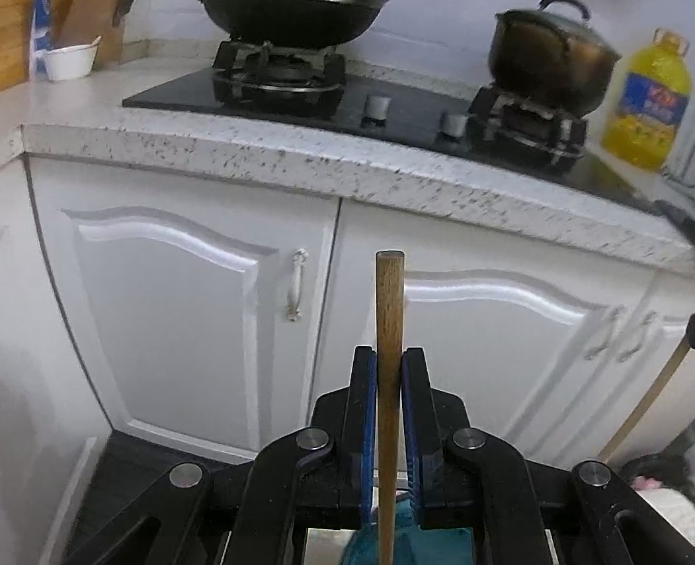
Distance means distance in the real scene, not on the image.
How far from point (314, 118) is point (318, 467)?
0.436 m

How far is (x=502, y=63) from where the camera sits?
554 millimetres

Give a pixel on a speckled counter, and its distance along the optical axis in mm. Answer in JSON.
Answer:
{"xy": [325, 163], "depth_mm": 380}

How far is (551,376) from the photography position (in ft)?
1.881

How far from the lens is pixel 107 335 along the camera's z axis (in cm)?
60.1

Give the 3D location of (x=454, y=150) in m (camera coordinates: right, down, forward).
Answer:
(0.122, -0.152, 0.442)

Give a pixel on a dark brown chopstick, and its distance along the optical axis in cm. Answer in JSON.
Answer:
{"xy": [389, 362], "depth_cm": 11.6}

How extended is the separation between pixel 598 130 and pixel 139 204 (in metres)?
0.988

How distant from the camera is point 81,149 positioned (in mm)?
383

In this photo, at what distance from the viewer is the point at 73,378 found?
24.95 inches

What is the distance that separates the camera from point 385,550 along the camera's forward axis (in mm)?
152

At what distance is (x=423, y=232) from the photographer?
441mm

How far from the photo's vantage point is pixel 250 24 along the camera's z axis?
50.3cm

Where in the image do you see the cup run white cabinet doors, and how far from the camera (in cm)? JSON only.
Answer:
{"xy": [206, 309], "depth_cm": 53.6}

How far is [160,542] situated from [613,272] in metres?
0.550

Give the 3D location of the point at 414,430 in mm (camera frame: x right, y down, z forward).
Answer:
(14, 33, 85)

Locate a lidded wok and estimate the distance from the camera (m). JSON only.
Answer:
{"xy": [292, 4], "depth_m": 0.471}

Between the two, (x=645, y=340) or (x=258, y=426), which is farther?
(x=258, y=426)

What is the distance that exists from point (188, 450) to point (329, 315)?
535 mm

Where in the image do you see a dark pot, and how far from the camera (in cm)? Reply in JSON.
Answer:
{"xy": [553, 57], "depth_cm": 48.2}

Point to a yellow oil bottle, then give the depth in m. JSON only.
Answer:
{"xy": [649, 104], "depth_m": 0.655}

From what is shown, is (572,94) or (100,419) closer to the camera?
(572,94)

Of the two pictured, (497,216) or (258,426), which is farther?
(258,426)
